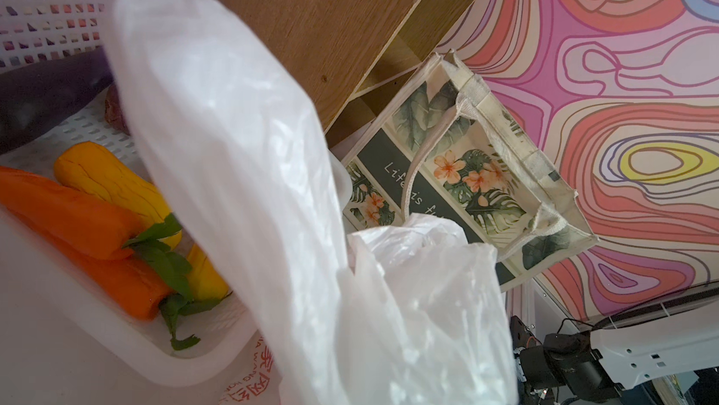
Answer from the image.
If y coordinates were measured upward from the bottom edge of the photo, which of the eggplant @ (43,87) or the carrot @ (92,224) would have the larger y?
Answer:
The eggplant.
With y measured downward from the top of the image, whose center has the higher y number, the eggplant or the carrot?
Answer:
The carrot.
